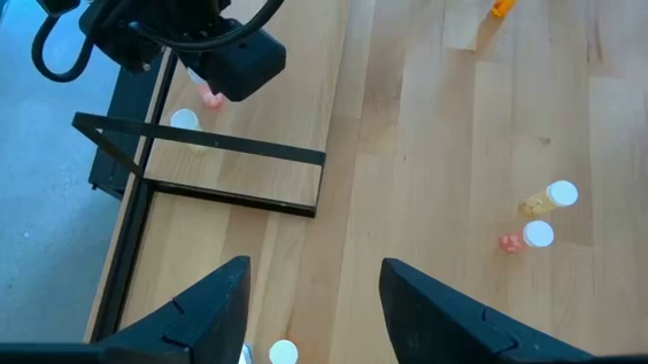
tool tip to the white cap at x=537, y=231:
14.5 inches.
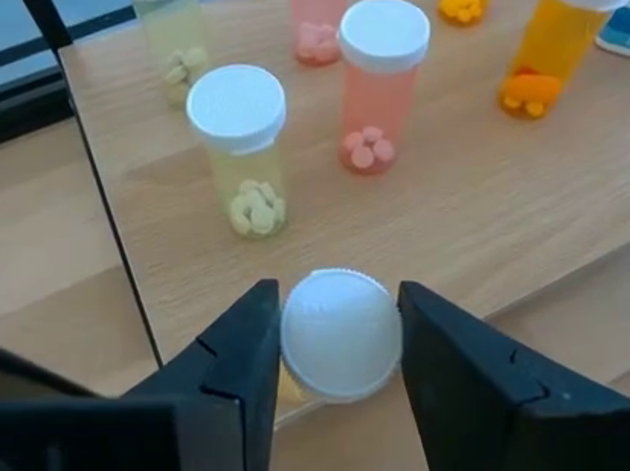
tool tip to the small medicine bottle at x=383, y=35:
3.4 inches.
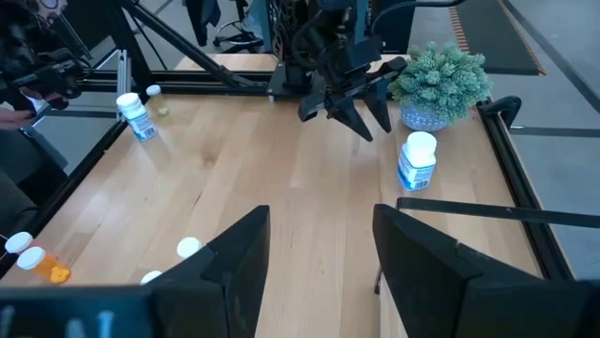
tool tip to the white bottle at x=417, y=154:
14.0 inches.
